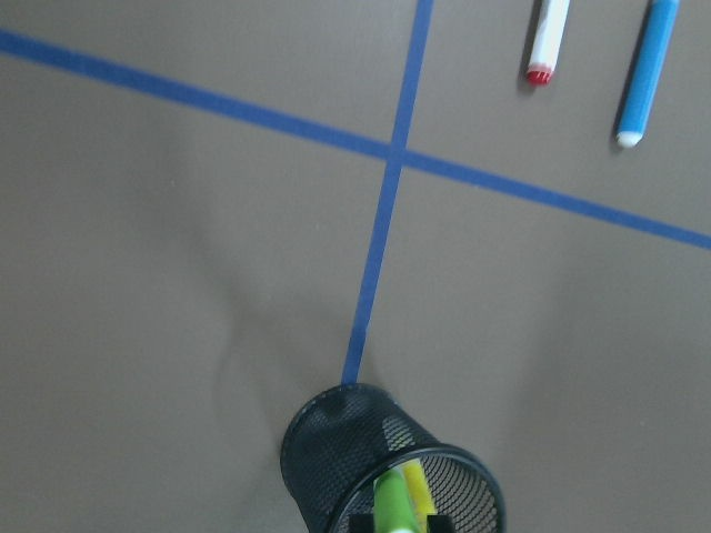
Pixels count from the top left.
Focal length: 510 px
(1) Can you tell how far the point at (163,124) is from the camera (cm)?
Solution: 25.8
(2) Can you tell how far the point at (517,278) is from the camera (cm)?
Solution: 34.0
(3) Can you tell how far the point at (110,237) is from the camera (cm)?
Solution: 25.6
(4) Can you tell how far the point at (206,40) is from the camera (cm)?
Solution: 26.0
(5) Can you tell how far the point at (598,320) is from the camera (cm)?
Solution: 36.8
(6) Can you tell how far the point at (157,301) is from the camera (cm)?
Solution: 26.6
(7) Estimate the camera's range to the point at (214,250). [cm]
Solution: 27.3
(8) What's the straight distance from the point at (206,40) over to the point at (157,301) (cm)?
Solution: 13.6
